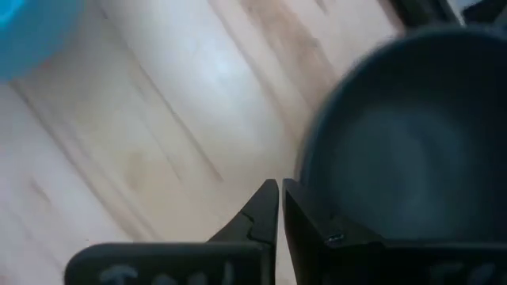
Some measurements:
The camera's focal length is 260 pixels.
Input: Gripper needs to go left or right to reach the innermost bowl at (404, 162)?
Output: right
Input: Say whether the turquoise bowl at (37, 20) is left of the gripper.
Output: yes
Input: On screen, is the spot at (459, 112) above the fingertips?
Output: yes
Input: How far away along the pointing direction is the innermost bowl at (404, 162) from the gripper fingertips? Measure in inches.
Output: 2.3 in
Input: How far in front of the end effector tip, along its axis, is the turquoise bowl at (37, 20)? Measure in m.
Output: 0.077 m
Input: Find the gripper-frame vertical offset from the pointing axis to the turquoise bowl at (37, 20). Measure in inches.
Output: up: 2.8 in
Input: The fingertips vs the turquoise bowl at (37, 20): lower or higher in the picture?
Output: lower
